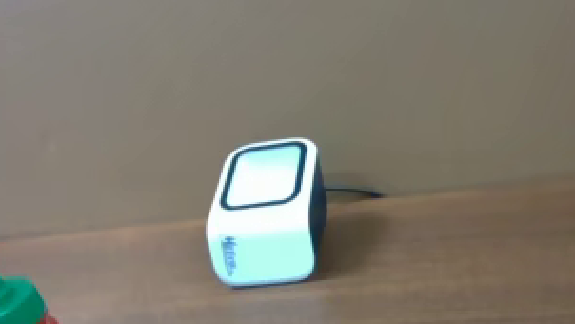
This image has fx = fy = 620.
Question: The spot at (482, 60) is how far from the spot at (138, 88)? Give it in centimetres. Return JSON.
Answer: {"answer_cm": 34.3}

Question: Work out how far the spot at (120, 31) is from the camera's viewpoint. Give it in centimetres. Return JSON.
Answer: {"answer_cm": 63.8}

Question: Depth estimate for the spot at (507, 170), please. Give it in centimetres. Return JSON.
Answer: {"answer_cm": 59.0}

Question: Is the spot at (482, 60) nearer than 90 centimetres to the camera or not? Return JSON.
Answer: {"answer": true}

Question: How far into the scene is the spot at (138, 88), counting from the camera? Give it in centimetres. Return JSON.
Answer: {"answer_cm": 65.8}

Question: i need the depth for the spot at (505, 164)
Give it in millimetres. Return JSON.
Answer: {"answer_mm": 589}

